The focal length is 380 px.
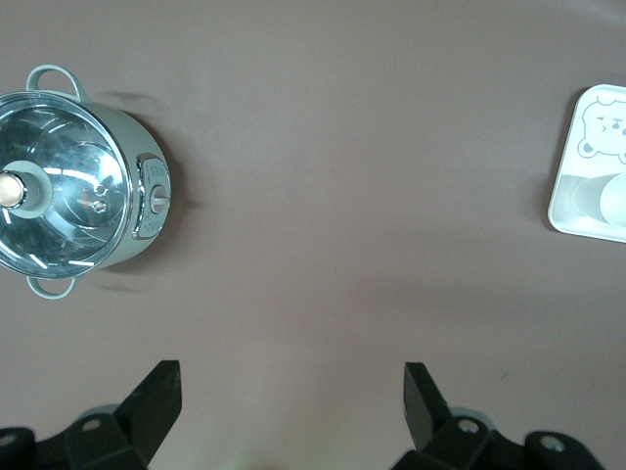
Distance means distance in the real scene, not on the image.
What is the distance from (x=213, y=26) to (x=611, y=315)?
0.78 m

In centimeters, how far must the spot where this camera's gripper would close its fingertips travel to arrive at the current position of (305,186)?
46.3

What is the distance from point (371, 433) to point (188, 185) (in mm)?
528

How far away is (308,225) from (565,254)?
1.354ft

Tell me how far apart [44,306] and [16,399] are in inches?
7.51

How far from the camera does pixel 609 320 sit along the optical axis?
2.007ft

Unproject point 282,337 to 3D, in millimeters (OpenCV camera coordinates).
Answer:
(-58, 167, 645)

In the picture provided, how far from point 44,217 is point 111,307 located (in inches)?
7.83

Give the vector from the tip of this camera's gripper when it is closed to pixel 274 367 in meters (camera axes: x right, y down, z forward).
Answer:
(-0.062, 0.160, 0.491)

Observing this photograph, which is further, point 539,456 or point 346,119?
point 346,119

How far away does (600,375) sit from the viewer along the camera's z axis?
2.056 feet

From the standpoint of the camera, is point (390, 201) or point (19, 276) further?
point (19, 276)

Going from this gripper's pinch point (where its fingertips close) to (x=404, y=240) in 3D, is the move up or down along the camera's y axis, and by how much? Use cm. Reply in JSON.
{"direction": "up", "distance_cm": 6.0}

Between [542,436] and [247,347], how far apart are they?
1.952 ft

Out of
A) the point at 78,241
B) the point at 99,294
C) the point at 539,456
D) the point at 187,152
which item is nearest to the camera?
the point at 539,456

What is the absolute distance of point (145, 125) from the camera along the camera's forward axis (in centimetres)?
60.1

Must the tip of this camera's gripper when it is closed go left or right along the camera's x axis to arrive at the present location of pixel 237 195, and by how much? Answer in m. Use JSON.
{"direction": "left", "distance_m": 0.117}

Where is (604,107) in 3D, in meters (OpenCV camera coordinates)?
(0.428, -0.196, 0.557)

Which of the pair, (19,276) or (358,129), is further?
(19,276)

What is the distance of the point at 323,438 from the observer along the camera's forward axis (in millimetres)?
671

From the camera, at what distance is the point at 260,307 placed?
639 mm

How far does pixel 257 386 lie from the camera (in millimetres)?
662

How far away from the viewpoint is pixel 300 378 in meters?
0.66

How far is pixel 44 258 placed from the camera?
0.52m

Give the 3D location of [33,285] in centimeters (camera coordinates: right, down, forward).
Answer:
(-39.5, 6.5, 52.5)

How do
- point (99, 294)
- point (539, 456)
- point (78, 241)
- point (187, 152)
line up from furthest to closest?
point (99, 294)
point (187, 152)
point (78, 241)
point (539, 456)

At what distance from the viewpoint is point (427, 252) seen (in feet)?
2.00
